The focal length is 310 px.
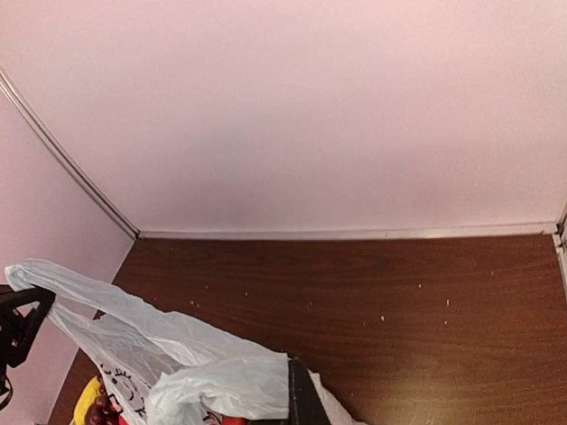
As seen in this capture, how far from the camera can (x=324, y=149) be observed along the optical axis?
49.4 cm

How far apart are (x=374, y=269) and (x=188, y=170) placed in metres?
0.431

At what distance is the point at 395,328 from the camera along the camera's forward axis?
0.450 metres

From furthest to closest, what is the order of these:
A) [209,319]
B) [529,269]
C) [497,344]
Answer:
[209,319], [529,269], [497,344]

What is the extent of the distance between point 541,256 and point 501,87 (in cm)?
31.1

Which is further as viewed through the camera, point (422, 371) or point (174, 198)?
point (174, 198)

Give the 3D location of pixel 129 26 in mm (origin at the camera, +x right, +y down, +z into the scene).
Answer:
(-256, -307, 399)

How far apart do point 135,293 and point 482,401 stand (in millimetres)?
807

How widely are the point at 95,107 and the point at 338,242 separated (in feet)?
1.996

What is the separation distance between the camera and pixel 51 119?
639mm

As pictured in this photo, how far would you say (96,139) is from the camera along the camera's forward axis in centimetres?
65.0

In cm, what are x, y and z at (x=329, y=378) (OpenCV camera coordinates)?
(7.4, 26.5, 43.6)

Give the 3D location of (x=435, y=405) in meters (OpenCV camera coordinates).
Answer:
(0.218, 0.278, 0.342)

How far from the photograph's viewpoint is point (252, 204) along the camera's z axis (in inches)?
26.03

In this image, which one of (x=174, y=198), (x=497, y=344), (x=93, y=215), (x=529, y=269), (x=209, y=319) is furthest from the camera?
(x=93, y=215)

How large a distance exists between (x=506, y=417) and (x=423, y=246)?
1.109ft

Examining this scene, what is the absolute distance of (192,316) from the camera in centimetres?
62.5

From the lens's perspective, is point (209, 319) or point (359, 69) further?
point (209, 319)

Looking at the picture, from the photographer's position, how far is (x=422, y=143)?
425 mm

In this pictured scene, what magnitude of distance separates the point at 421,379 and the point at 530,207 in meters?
0.359

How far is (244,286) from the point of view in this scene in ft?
2.066

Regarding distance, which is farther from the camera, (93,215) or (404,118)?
(93,215)

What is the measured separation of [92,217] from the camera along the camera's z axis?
0.835 meters
